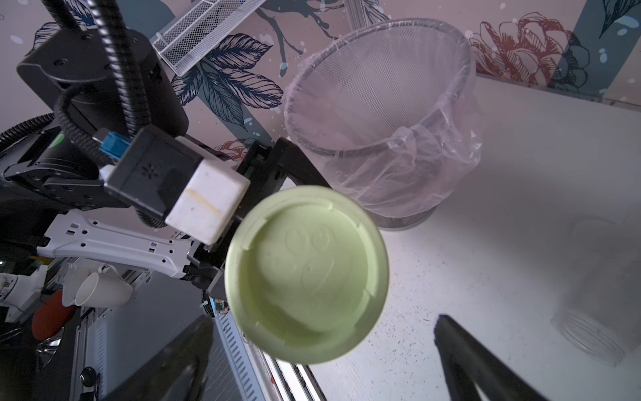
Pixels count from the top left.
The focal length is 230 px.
In the wrist-mounted camera's picture, how far above or below the tool's aim does the pinkish plastic bag at (433, 166) appear?
Answer:
0.2 cm up
How far must the end effector move forward until its tips are level with the pinkish plastic bag at (433, 166)?
Answer:
18.7 cm
How much do the fingers need to go left or right to get in line with the pinkish plastic bag at (433, 166)?
Answer:
12.7 cm to the right
